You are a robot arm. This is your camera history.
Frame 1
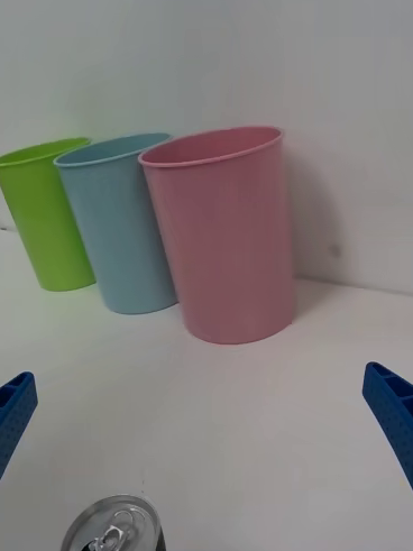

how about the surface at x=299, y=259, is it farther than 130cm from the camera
no
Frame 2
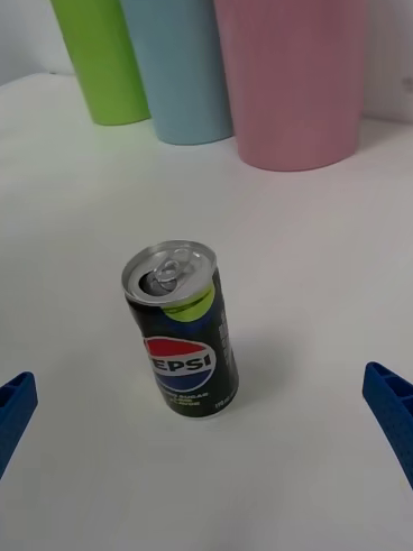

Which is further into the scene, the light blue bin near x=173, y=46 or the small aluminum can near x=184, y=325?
light blue bin
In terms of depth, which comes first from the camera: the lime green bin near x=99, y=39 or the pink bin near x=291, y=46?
pink bin
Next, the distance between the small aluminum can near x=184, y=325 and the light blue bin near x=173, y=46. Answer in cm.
42.0
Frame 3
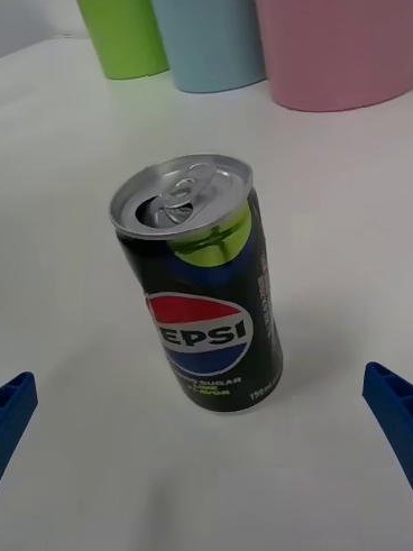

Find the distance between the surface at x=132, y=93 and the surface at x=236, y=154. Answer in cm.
26.6
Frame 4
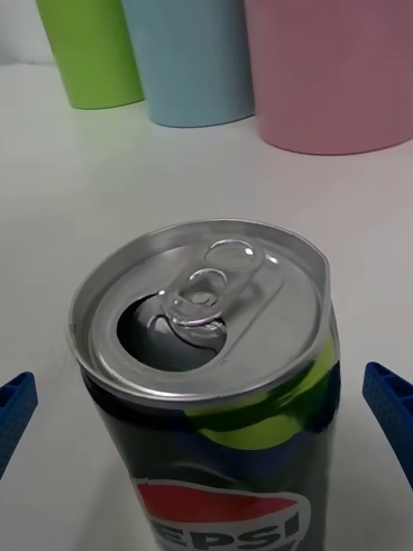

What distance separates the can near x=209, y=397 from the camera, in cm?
6.7
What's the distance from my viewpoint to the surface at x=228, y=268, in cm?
9.3
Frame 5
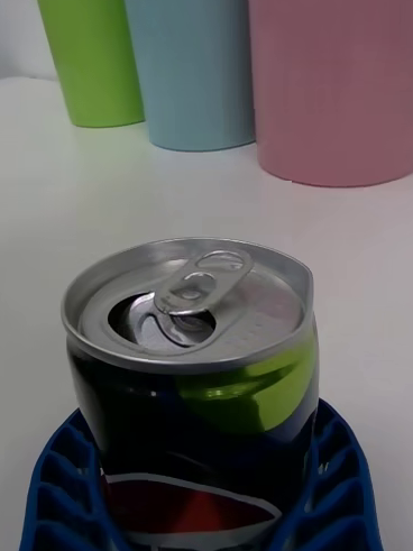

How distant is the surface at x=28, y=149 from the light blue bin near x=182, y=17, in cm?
25.2
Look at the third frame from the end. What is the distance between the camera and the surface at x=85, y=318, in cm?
26.7
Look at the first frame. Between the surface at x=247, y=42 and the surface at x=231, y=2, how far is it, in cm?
4.8
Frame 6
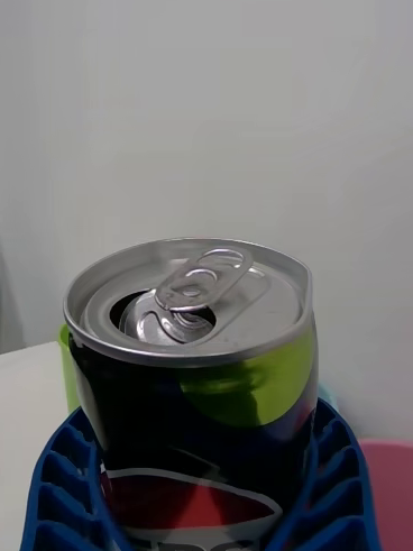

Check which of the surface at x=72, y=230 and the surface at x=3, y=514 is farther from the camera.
surface at x=72, y=230
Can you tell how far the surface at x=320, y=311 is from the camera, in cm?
40.8
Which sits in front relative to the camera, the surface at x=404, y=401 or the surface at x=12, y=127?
surface at x=404, y=401
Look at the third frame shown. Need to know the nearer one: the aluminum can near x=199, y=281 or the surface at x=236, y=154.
aluminum can near x=199, y=281
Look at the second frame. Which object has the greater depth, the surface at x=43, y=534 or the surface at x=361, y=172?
surface at x=361, y=172
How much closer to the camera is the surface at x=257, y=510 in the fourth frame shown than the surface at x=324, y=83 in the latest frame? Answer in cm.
27.2
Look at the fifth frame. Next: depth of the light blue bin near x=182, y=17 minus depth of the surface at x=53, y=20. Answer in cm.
-12.0
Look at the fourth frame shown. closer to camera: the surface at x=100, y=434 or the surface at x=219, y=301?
surface at x=219, y=301
